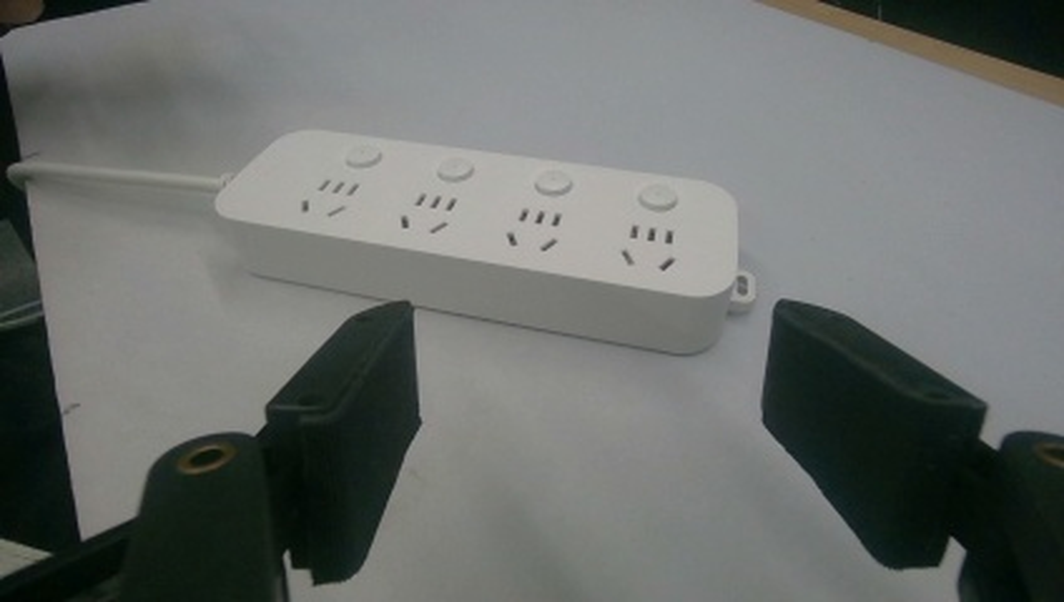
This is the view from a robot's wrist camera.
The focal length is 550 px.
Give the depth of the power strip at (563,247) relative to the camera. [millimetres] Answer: 194 millimetres.
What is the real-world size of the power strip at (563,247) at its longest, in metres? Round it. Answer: 0.21 metres.
